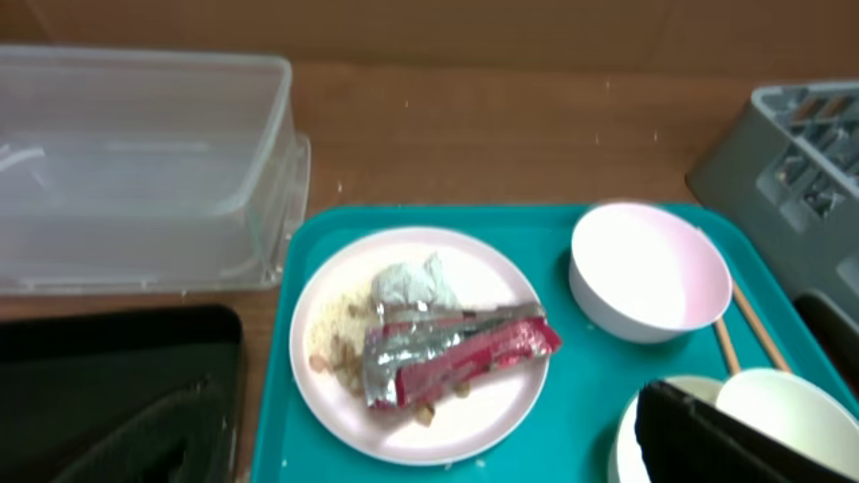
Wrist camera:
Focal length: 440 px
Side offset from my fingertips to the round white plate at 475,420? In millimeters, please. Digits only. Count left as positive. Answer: -30
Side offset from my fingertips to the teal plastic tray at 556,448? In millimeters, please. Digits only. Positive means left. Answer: -83
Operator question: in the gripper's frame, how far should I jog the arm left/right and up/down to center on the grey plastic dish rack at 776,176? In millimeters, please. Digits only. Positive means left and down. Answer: [-294, 39]
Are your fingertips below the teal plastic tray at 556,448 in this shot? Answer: no
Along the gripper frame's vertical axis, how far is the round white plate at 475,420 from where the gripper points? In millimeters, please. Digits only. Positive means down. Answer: 161
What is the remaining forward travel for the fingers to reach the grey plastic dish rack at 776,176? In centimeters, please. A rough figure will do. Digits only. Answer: 29
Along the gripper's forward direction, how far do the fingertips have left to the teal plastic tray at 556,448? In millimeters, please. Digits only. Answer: 127
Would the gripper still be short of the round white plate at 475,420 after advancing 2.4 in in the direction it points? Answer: yes
